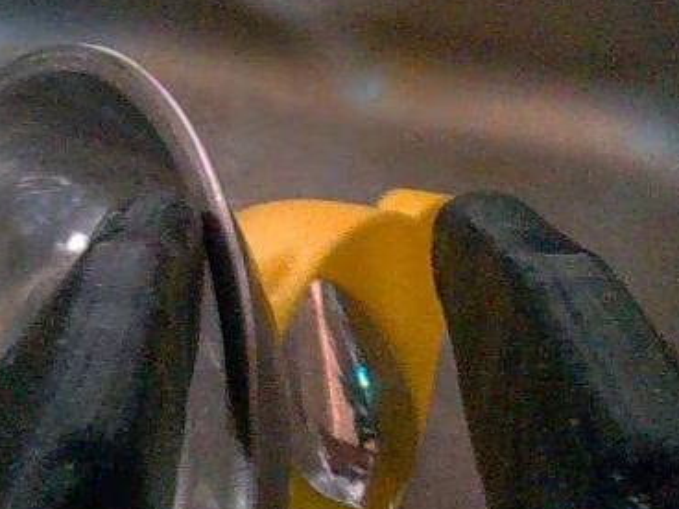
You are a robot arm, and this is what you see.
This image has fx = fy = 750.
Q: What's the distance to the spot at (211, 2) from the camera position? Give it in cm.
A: 25.6
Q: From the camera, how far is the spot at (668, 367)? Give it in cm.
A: 6.8
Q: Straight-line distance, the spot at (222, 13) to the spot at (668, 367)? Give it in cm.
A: 22.5
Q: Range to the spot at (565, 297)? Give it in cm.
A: 7.4
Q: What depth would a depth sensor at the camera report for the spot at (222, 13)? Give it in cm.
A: 25.9
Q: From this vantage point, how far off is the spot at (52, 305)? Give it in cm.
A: 6.9
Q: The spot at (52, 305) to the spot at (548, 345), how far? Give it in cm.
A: 4.6
